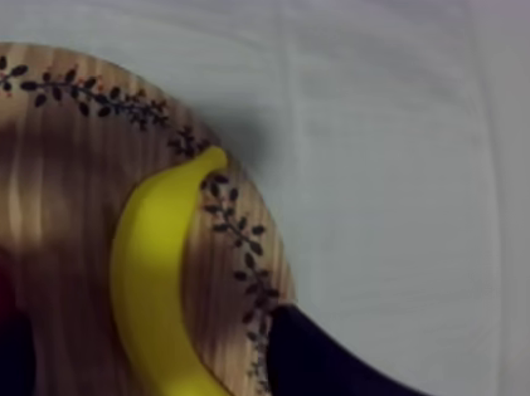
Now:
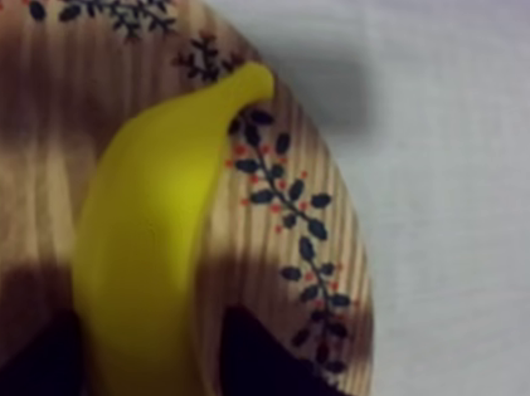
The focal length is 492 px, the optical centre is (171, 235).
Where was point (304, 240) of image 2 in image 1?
[247, 255]
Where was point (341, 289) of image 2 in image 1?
[273, 286]
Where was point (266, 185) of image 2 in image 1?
[223, 220]
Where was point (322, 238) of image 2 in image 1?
[260, 254]
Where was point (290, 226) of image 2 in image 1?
[238, 246]
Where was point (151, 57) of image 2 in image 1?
[154, 141]
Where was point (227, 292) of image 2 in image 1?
[199, 286]
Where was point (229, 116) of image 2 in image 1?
[201, 179]
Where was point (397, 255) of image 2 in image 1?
[314, 267]
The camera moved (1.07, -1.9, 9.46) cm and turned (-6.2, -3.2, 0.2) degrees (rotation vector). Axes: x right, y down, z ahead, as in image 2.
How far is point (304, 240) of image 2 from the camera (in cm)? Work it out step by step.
Match in image 1: (247, 255)
Lens distortion: small
Without the rotation = (247, 255) rotated by (6.2, 3.2, -0.2) degrees = (276, 201)
Shift in y = 201 - 240 = -39 px
Pixels from centre = 201 - 235 = -34 px
Depth = (focal length × move down - pixels from centre × move ahead) / shift = (492 × (-1.9) - (-34) × 9.46) / (-39) = (-934.8 - (-321.64)) / (-39) = -613.16 / (-39) = 15.7 cm
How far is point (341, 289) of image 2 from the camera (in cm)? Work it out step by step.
Match in image 1: (273, 286)
Lens distortion: too large to triangulate
Depth ≈ 15.6 cm
